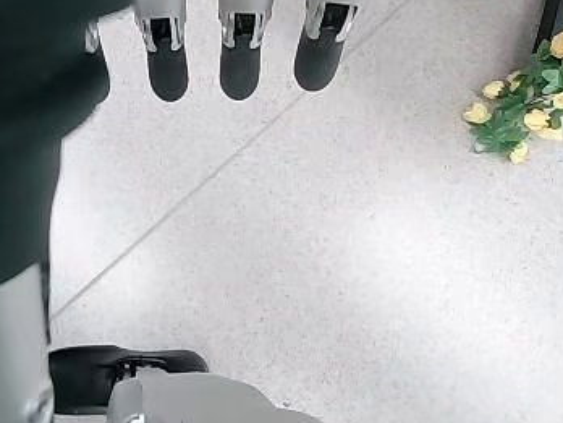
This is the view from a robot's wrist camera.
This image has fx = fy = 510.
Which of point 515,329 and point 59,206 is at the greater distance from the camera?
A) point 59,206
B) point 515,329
B) point 515,329
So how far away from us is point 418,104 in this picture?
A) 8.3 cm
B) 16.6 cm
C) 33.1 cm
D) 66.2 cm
D) 66.2 cm
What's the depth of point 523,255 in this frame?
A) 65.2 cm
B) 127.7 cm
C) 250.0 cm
A) 65.2 cm
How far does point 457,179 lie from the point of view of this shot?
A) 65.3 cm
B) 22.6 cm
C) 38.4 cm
A) 65.3 cm
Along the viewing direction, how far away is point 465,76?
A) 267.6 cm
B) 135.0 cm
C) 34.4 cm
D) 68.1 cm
D) 68.1 cm
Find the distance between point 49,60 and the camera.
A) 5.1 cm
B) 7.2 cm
B) 7.2 cm
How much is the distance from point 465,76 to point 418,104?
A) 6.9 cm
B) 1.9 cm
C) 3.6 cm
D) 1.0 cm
A) 6.9 cm
